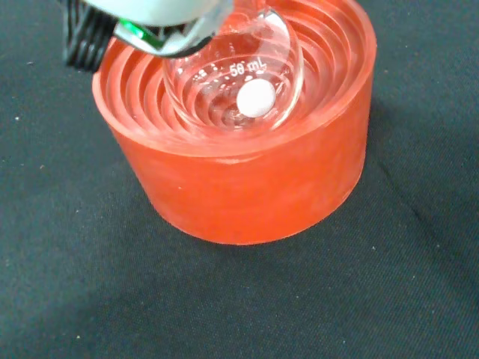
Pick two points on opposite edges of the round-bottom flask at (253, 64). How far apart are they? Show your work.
True size ≈ 4.7 cm
Edges: (187, 122), (293, 31)
Apparent size = √((293 - 187)² + (122 - 31)²) = 140 px
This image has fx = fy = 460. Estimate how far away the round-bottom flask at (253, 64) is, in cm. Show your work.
Distance = focal length · true size / apparent size = 460 · 4.7 / 140 = 15.4 cm
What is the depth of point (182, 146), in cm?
13.5
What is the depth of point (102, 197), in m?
0.189
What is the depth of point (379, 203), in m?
0.168
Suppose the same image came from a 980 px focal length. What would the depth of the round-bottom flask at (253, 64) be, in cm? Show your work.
Distance = focal length · true size / apparent size = 980 · 4.7 / 140 = 32.9 cm
